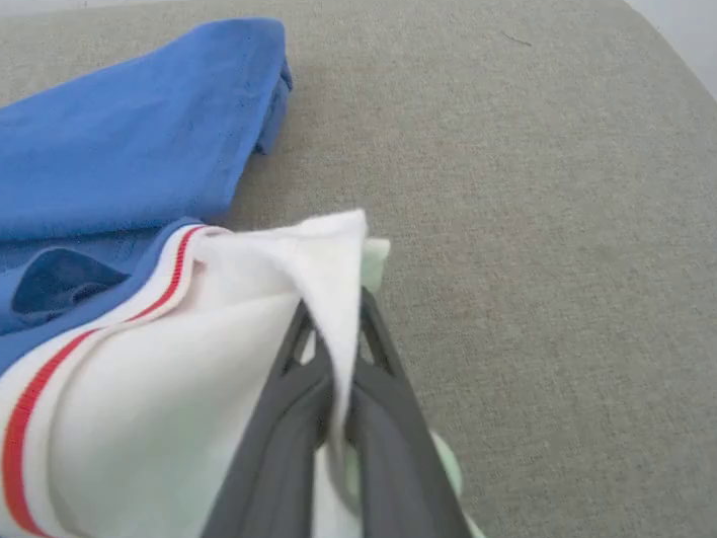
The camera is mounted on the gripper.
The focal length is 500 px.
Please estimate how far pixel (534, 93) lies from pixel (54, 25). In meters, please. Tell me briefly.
About 0.313 metres.

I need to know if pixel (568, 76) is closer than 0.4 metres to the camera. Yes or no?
yes

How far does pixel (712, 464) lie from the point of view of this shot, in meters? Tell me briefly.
Estimated at 0.190 metres.

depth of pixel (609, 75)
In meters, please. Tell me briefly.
About 0.310 metres.

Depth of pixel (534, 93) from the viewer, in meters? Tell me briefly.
0.292 metres, roughly.

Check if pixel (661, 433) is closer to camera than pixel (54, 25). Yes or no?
yes

